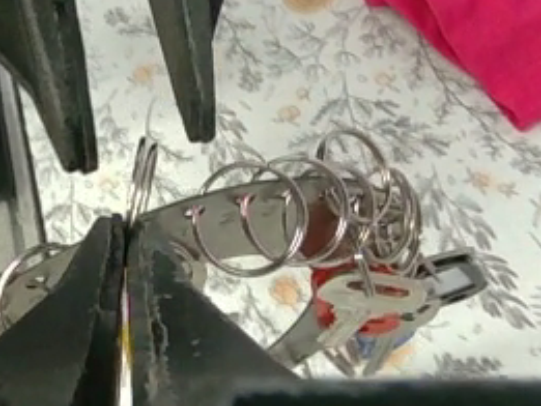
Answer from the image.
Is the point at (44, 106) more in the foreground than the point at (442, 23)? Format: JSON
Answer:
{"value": true}
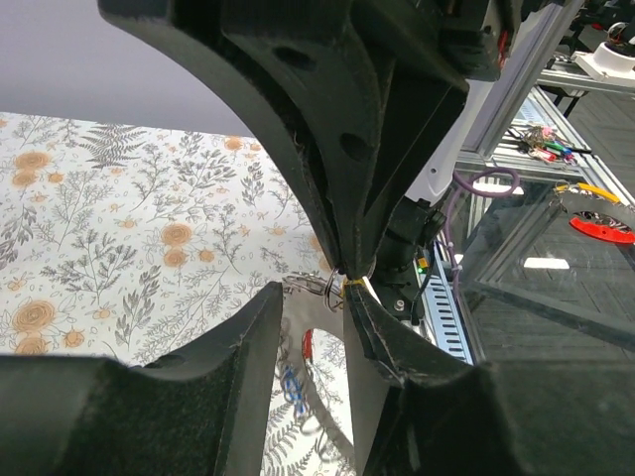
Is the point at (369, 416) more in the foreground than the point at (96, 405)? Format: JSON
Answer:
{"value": false}
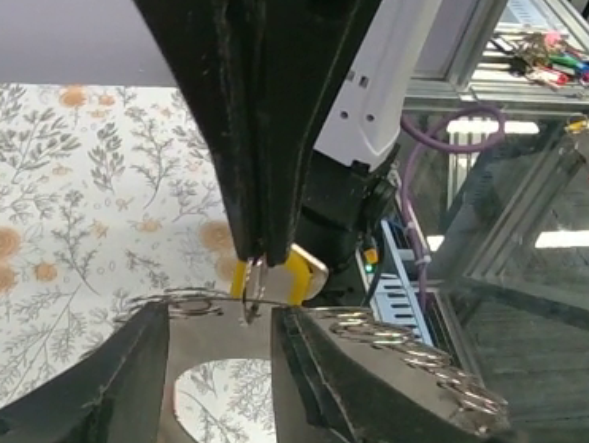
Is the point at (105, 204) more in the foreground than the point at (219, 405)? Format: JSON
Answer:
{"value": false}
